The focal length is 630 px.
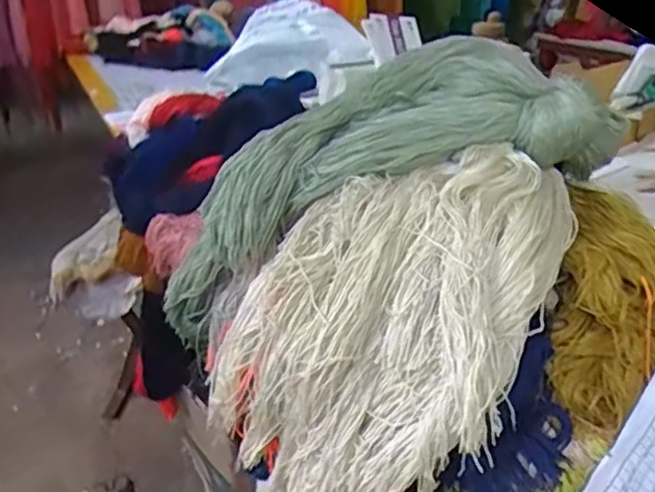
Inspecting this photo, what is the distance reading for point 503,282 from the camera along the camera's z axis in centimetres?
42.9

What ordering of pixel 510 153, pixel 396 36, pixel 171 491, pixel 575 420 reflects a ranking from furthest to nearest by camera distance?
1. pixel 171 491
2. pixel 396 36
3. pixel 510 153
4. pixel 575 420

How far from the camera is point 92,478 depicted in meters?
1.471

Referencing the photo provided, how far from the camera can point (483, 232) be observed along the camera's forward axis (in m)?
0.446

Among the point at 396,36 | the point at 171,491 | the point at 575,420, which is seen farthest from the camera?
the point at 171,491

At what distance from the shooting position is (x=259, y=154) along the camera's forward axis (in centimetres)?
51.6

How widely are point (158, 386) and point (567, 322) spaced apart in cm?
81.2

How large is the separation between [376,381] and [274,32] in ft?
4.545

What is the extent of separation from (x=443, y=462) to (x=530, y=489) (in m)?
0.058

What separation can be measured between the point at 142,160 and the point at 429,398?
80.5 cm

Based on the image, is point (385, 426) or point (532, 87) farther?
point (532, 87)

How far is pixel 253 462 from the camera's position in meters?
0.488

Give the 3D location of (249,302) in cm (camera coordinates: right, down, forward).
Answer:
(-6.1, 4.4, 49.3)

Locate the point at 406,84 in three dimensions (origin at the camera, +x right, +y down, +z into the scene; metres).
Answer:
(0.065, -0.133, 0.521)

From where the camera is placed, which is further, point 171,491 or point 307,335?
point 171,491

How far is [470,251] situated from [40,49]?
2160mm

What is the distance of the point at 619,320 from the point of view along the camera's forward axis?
0.431 metres

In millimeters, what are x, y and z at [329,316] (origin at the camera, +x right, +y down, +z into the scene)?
(2, 52, 462)

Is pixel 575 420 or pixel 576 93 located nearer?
pixel 575 420

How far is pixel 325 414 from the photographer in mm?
458

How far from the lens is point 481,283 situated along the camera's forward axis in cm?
42.7

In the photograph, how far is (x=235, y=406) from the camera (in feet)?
1.578

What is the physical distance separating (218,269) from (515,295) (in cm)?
25.9
